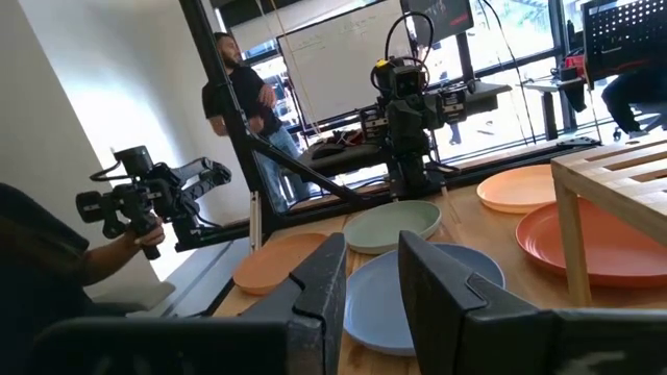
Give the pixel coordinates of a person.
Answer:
[242,99]

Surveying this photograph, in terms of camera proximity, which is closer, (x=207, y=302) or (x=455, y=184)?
(x=207, y=302)

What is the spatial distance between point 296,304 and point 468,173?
0.771m

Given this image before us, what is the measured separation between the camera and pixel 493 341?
0.052 metres

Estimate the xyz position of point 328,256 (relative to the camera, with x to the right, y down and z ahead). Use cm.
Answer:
(-0.3, 1.7, 8.3)

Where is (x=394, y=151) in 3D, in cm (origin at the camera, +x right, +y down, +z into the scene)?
(11.8, -8.1, 73.0)

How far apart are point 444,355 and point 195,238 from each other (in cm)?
91.8

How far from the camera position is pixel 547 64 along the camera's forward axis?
3.432 metres

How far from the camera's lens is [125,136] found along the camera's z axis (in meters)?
2.647

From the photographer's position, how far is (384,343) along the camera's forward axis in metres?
0.363

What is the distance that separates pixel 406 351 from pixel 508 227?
0.299m

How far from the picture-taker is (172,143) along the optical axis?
3089 millimetres

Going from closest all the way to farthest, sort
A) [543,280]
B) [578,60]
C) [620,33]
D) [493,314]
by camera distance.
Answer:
1. [493,314]
2. [543,280]
3. [620,33]
4. [578,60]

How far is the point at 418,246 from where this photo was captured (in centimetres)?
9.2

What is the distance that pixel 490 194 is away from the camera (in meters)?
0.631

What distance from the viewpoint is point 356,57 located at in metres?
3.224

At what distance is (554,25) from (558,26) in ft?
0.116
